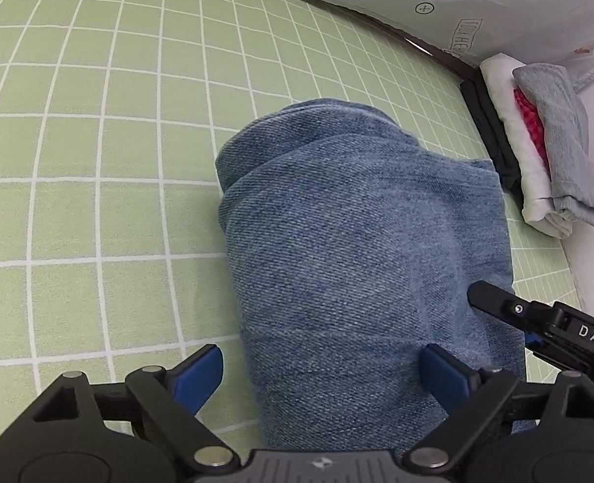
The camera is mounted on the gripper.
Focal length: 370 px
please estimate depth for the green grid sheet at (77, 153)
In inches, please. Reply in plain English.
The depth of the green grid sheet at (77, 153) is 7.0 inches.
How far is the point at (552, 86) beyond the point at (348, 213) as seen from the camera (inches)? Reply in plain English.
The extra depth of the point at (552, 86) over the point at (348, 213) is 12.2 inches.
between the point at (54, 425) and the folded jeans at (361, 261) which is further from camera
Reply in plain English.
In terms of distance to the camera, between the point at (54, 425) and the folded jeans at (361, 261) the larger belongs to the folded jeans at (361, 261).
I'm trying to tell which is farther from the camera, the point at (447, 432) or the point at (561, 132). Reply in plain English.
In terms of distance to the camera, between the point at (447, 432) and the point at (561, 132) the larger belongs to the point at (561, 132).
Can you tell if the point at (363, 65) is closer to the camera than the point at (493, 469)? True or false?
False
